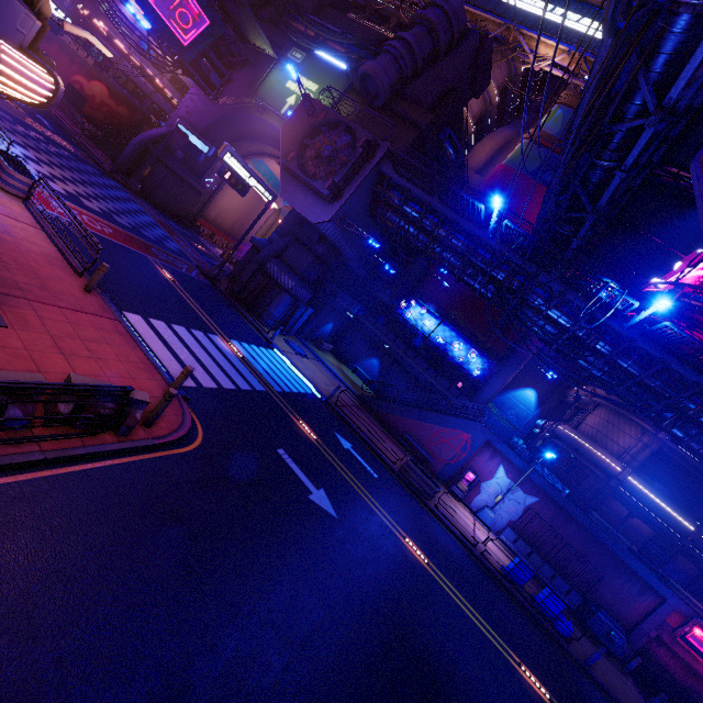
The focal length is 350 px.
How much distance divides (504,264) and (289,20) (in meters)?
30.3

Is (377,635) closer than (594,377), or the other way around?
(377,635)

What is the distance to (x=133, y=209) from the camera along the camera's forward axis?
25.7 meters

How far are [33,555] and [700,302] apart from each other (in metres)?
33.8

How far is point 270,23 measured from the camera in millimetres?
31188

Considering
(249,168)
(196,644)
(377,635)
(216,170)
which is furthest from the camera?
(249,168)

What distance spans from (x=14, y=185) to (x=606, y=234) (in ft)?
98.8

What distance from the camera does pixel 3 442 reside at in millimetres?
5496

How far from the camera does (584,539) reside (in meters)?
20.8

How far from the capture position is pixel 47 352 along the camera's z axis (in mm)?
7801

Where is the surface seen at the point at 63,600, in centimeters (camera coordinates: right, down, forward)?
(-381, 328, 464)

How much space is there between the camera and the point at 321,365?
26625 millimetres

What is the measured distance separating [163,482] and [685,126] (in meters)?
21.4

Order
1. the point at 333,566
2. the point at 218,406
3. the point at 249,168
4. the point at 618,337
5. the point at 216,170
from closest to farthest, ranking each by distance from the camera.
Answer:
the point at 333,566
the point at 218,406
the point at 618,337
the point at 216,170
the point at 249,168

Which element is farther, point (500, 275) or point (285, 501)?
point (500, 275)

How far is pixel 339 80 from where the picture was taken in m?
27.2

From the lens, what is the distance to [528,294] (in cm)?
1820

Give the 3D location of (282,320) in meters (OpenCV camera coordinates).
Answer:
(-4.89, -2.23, 25.03)

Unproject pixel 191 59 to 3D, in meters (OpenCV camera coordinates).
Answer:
(-12.84, -23.44, 28.25)

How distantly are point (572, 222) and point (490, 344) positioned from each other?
22.0 metres

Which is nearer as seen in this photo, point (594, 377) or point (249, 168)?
point (594, 377)

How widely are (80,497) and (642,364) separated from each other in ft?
68.2

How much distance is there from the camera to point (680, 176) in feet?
50.4
